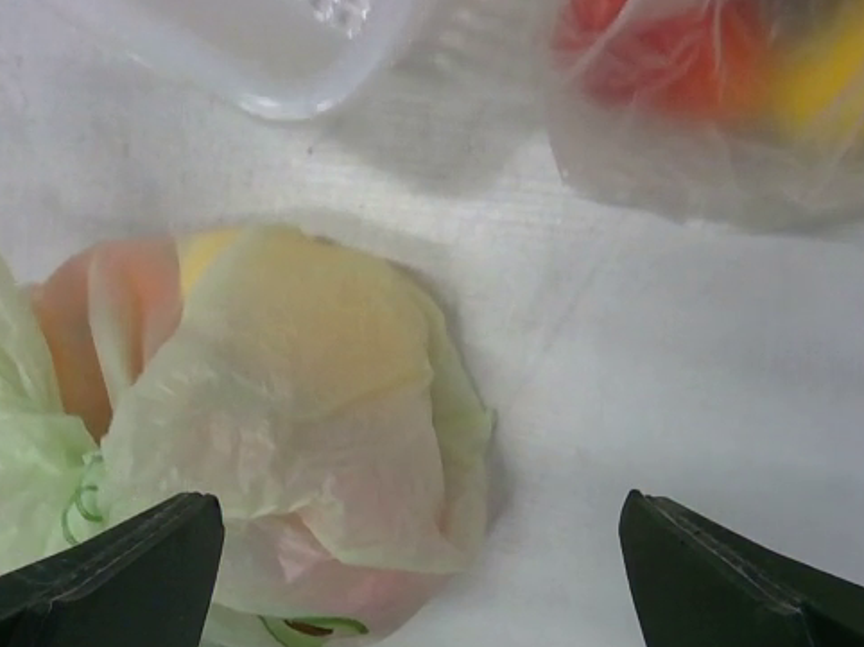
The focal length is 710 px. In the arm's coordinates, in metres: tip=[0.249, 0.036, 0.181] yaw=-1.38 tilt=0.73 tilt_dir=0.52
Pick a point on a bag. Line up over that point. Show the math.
Bag: at (267, 368)
Where the gripper would land: (525, 380)
Error right in the picture: about -0.079 m
Error up in the picture: about 0.014 m
Picture right, in the arm's axes = (cos(yaw), sin(yaw)) = (cos(-1.38), sin(-1.38)) = (0.190, -0.982)
Picture up, in the arm's axes = (-sin(yaw), cos(yaw)) = (0.982, 0.190)
Move = error right * picture right + error up * picture up = -0.079 * (0.190, -0.982) + 0.014 * (0.982, 0.190) = (-0.001, 0.080) m
New position = tip + move = (0.249, 0.036) + (-0.001, 0.080) = (0.248, 0.116) m
Length of the move = sqrt((-0.001)^2 + 0.080^2) = 0.080 m
Lined up before the move (within 0.02 m)? 0.080 >= 0.02, so no
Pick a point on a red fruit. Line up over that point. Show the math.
Red fruit: at (694, 63)
Where the gripper would land: (525, 380)
Error right in the picture: about 0.060 m
Error up in the picture: about 0.115 m
Picture right, in the arm's axes = (cos(yaw), sin(yaw)) = (cos(-1.38), sin(-1.38)) = (0.190, -0.982)
Picture up, in the arm's axes = (-sin(yaw), cos(yaw)) = (0.982, 0.190)
Move = error right * picture right + error up * picture up = 0.060 * (0.190, -0.982) + 0.115 * (0.982, 0.190) = (0.124, -0.037) m
New position = tip + move = (0.249, 0.036) + (0.124, -0.037) = (0.373, -0.001) m
Length of the move = sqrt(0.124^2 + (-0.037)^2) = 0.129 m
Lined up before the move (within 0.02 m)? 0.129 >= 0.02, so no
